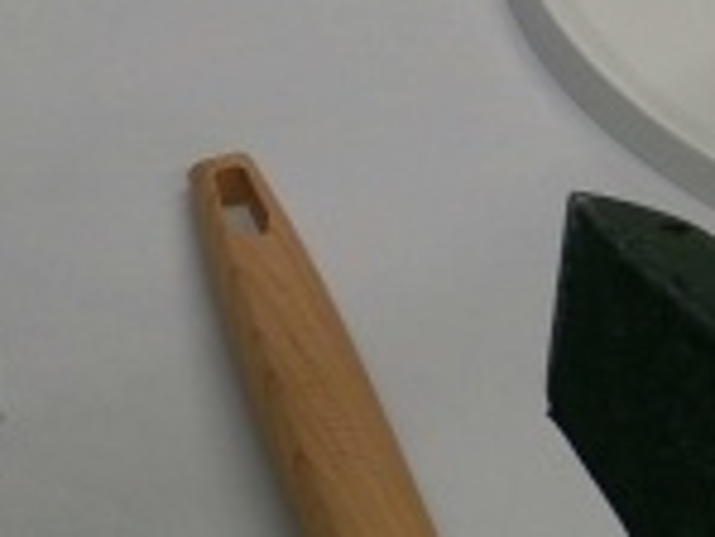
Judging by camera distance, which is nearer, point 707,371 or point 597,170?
point 707,371

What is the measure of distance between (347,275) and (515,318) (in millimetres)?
39

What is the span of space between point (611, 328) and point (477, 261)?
156mm

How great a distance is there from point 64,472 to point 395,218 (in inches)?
3.97

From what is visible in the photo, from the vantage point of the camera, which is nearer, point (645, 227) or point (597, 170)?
point (645, 227)

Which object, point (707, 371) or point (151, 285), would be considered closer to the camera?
point (707, 371)

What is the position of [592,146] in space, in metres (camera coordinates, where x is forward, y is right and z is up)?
(0.284, 0.059, 0.032)

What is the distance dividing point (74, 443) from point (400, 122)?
0.122m

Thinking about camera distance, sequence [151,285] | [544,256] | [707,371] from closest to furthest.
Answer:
[707,371], [151,285], [544,256]

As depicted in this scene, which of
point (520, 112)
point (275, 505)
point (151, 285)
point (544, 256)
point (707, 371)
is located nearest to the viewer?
point (707, 371)

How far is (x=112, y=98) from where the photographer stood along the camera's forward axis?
258 mm

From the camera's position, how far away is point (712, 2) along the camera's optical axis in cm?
32.1

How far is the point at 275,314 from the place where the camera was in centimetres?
20.5

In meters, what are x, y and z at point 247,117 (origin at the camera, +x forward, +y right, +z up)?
(0.263, -0.029, 0.038)

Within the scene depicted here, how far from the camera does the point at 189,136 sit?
255mm

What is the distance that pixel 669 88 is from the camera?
11.54 inches

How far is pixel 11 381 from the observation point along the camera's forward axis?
20.6cm

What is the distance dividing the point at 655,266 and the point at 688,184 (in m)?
0.198

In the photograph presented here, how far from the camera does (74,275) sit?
0.224 m

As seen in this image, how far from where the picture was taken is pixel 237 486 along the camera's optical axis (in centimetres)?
20.5

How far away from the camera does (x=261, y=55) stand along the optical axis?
0.278 metres

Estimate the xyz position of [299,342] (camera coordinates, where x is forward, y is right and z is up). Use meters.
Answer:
(0.202, -0.012, -0.014)

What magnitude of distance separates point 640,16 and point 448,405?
143mm
